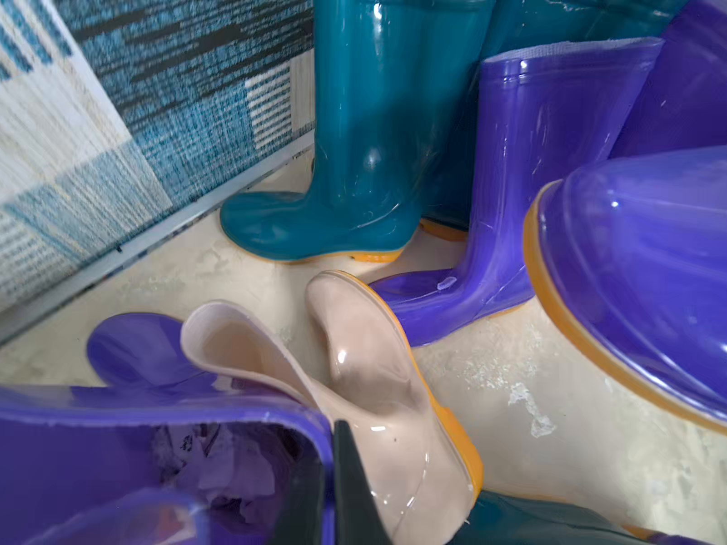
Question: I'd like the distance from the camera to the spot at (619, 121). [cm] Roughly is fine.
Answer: 27

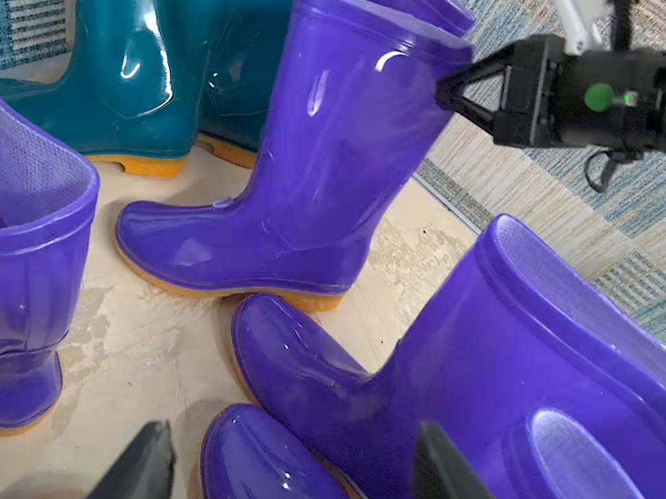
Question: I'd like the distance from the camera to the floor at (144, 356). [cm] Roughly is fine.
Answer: 40

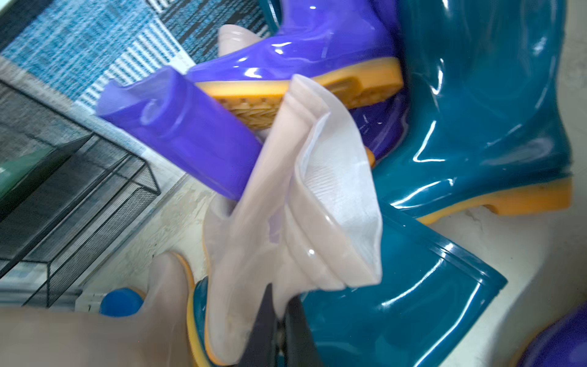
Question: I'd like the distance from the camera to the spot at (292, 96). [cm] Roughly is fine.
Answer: 13

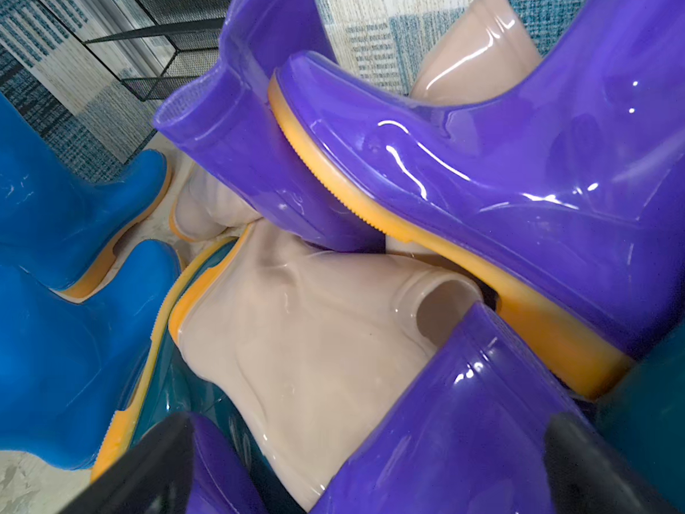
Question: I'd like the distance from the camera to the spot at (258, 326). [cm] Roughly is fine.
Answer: 31

